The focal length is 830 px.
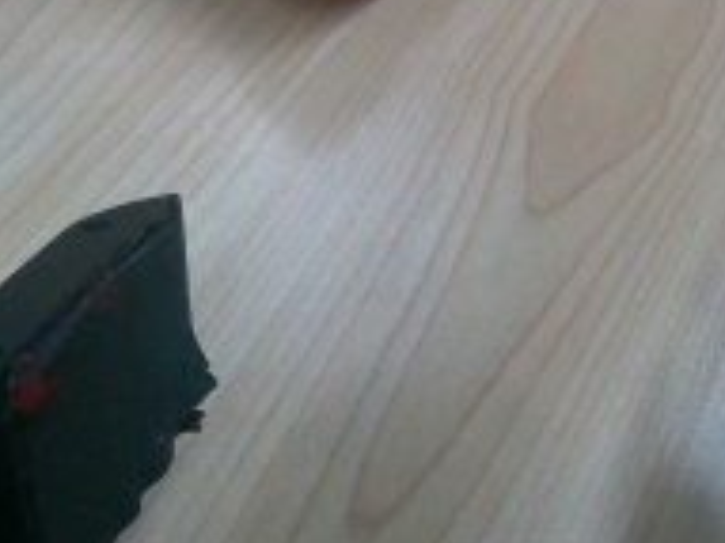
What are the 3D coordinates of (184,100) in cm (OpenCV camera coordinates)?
(-3.3, -3.2, 15.8)

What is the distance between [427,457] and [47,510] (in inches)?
2.33

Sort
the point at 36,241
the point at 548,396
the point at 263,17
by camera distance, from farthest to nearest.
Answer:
1. the point at 263,17
2. the point at 36,241
3. the point at 548,396

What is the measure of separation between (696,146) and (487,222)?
0.140ft

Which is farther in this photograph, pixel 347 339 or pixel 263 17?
pixel 263 17

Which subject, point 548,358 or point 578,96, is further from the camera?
point 578,96

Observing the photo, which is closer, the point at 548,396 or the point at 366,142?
the point at 548,396

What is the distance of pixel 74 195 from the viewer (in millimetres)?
148

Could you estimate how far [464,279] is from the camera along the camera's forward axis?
13.3 centimetres

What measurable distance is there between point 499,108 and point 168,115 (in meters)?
0.062

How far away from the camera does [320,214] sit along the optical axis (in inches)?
5.59

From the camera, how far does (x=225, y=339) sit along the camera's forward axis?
0.131 meters

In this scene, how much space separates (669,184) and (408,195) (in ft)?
0.152

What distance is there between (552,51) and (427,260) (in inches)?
2.17

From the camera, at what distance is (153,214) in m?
0.094

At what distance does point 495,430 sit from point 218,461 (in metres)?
0.040

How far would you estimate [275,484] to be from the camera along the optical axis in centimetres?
11.8

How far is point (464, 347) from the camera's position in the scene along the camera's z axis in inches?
5.00

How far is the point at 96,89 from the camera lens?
0.528 feet

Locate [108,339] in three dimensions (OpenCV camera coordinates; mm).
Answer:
(-24, 6, 81)

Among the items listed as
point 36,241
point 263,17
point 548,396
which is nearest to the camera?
point 548,396

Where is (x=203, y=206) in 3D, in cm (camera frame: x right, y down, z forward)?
(-2.7, -1.1, 14.5)

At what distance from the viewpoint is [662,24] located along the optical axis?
162 millimetres
